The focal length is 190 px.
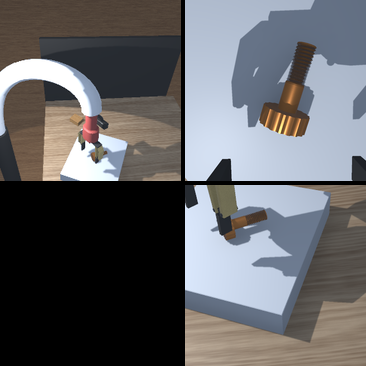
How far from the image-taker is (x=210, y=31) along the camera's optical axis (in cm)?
15.7

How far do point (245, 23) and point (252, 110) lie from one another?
0.245 feet

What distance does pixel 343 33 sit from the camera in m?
0.166

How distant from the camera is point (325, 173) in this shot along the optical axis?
0.184 metres

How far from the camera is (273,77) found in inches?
6.56

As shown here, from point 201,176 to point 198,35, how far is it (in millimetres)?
125

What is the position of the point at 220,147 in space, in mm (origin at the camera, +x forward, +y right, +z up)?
(172, -50, -51)

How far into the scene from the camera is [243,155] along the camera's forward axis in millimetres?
175

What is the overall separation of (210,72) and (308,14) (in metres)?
0.097

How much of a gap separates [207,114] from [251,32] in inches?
3.14

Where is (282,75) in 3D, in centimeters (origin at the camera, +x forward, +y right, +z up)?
(16.7, 0.6, 1.3)

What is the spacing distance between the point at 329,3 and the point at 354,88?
0.257 feet

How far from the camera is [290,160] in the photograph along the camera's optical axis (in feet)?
0.587

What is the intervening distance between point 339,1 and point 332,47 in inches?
1.54

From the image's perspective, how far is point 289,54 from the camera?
0.541ft

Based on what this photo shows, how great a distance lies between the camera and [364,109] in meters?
0.178

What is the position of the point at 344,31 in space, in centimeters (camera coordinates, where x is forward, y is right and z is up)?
(16.6, 6.1, 5.2)

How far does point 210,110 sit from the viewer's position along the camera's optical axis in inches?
6.55
